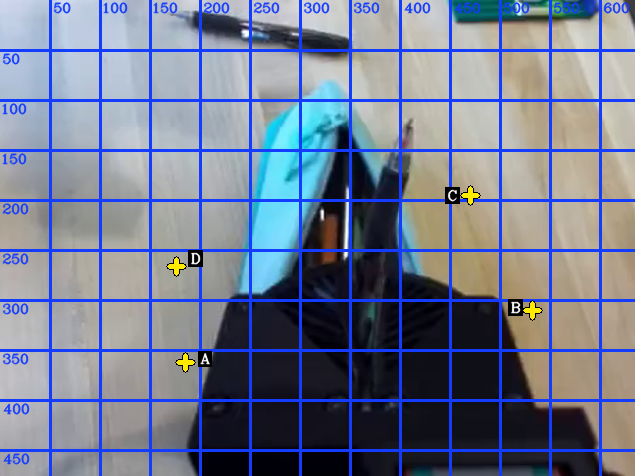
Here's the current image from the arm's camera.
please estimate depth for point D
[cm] 34.2 centimetres
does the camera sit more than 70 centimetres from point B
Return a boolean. False
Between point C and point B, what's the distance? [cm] 10.6 centimetres
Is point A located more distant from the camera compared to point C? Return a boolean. False
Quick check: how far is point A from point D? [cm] 6.5 centimetres
